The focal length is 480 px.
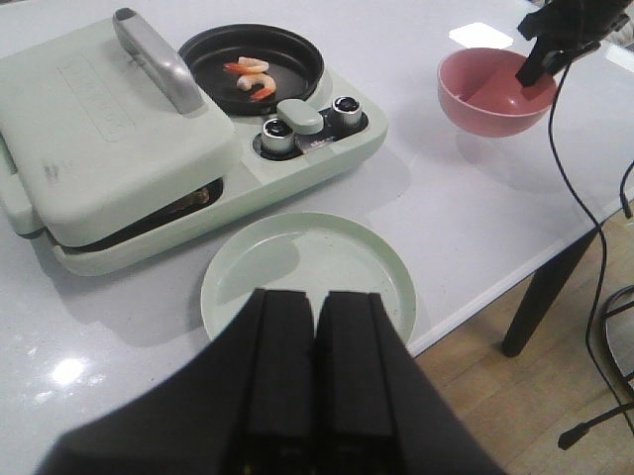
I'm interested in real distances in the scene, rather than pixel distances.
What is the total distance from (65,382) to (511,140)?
0.546m

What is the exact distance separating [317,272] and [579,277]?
1.274 metres

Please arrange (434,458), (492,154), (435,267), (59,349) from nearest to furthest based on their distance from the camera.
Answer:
1. (434,458)
2. (59,349)
3. (435,267)
4. (492,154)

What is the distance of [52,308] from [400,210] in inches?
13.49

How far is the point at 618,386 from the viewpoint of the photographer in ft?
4.033

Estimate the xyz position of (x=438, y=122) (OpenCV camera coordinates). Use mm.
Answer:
(156, -121, 630)

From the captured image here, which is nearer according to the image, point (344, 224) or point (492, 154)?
point (344, 224)

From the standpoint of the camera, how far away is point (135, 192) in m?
0.375

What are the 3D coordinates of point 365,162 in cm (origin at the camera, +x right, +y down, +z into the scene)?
(5.6, -6.2, 57.1)

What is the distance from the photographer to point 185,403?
0.071 metres

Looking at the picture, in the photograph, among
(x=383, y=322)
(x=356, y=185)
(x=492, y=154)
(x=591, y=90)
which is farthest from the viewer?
(x=591, y=90)

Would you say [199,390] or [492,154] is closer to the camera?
[199,390]

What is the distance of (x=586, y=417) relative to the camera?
1.176 meters

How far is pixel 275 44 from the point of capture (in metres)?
0.613

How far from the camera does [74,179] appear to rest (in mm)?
374

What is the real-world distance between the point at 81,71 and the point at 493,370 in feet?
3.798

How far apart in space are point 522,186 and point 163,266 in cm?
40.1

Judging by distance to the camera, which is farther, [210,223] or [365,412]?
[210,223]

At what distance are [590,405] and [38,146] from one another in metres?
1.308

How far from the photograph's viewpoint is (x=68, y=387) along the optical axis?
1.231ft

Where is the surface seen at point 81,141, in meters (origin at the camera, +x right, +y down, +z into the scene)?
(-0.193, -0.061, 0.400)

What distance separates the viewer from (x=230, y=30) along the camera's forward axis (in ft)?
1.998

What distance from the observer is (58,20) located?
739mm
